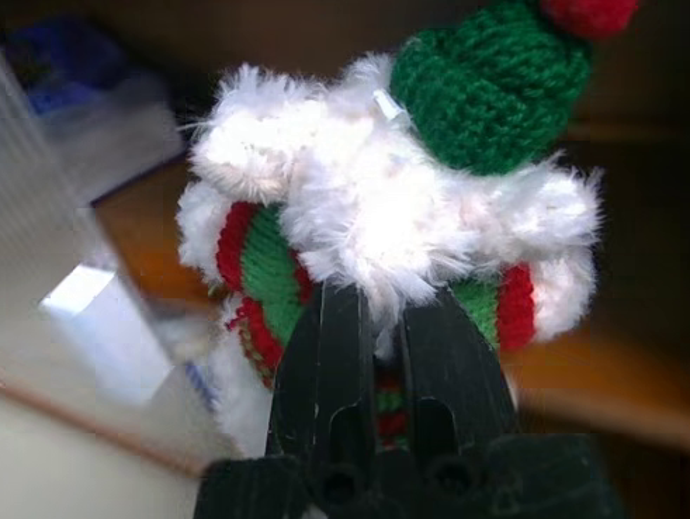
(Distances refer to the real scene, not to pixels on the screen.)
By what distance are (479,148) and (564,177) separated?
19 millimetres

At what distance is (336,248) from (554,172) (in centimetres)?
4.4

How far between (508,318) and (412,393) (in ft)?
0.146

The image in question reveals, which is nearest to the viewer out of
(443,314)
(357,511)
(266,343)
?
(357,511)

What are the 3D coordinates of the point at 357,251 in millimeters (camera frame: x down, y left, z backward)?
(-2, -2, -99)

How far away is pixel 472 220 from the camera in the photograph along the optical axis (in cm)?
10.2

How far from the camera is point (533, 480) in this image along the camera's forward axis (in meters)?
0.062

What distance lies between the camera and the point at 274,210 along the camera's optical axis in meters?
0.119

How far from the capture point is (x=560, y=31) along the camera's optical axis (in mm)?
91

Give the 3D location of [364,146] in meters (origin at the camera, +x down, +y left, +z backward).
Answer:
(-0.021, -0.004, -0.104)

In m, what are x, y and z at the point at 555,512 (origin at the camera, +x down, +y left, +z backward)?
(0.026, -0.022, -0.059)

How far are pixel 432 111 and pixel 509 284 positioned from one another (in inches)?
1.52

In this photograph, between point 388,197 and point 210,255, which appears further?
point 210,255

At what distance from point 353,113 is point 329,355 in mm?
49

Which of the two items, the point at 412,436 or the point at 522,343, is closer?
the point at 412,436

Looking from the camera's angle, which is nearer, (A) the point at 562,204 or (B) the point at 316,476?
(B) the point at 316,476

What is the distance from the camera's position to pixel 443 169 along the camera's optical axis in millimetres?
102

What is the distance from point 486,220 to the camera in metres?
0.102

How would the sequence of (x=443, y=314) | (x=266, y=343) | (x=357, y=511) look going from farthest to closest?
(x=266, y=343)
(x=443, y=314)
(x=357, y=511)

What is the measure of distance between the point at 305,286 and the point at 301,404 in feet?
0.149

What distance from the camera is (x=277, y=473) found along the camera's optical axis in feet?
0.212

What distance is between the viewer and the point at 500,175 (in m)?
0.103

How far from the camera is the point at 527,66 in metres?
0.090
